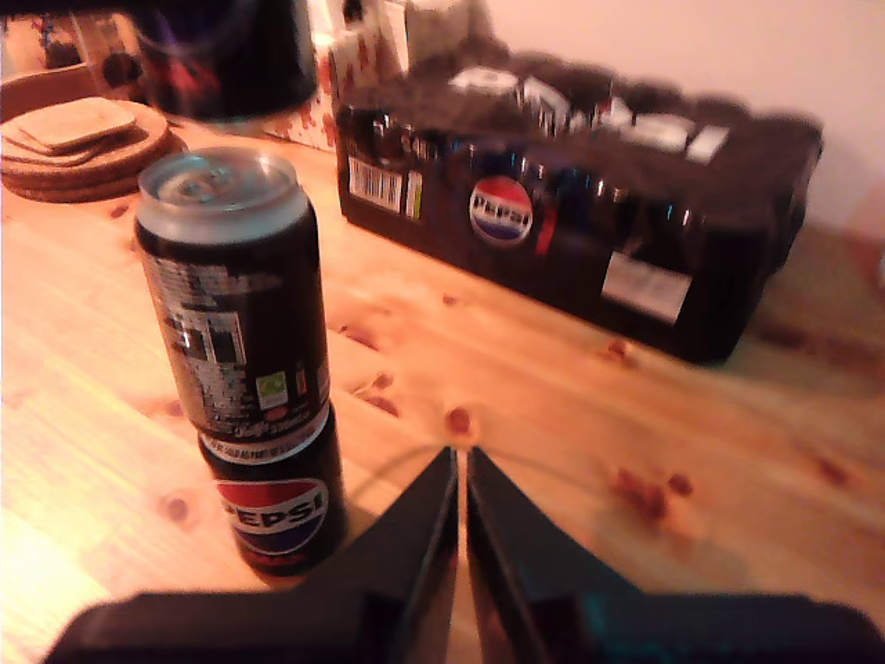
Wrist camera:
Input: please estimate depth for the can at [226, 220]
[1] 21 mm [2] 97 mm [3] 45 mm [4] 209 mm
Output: [4]
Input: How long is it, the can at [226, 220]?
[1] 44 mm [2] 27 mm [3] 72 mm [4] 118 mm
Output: [4]
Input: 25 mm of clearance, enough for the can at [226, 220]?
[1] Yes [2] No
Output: [2]
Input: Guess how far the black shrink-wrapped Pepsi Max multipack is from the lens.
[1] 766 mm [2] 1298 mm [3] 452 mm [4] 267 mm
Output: [3]
